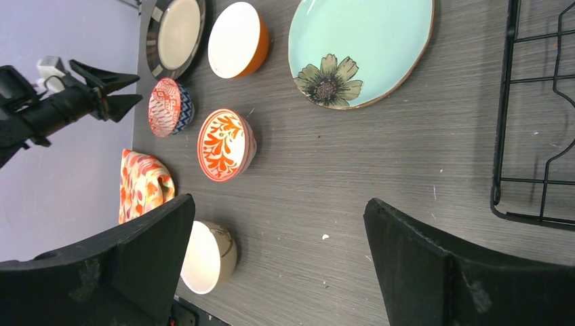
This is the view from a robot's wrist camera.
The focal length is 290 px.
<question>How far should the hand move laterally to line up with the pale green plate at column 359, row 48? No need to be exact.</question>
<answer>4 inches to the right.</answer>
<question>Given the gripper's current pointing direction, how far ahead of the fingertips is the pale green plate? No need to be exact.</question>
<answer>11 inches.</answer>
